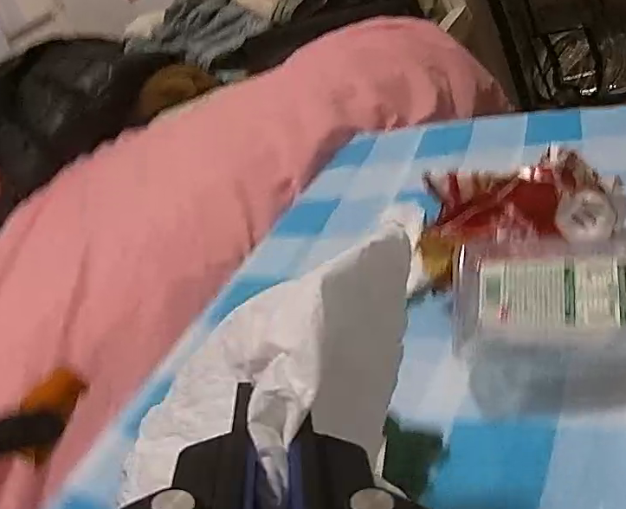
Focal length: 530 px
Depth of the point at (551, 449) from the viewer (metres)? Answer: 0.226 m
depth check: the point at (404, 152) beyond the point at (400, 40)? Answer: no
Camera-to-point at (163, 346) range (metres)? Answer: 0.427 m
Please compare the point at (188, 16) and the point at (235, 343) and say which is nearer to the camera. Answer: the point at (235, 343)
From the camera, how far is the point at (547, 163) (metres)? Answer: 0.291 m
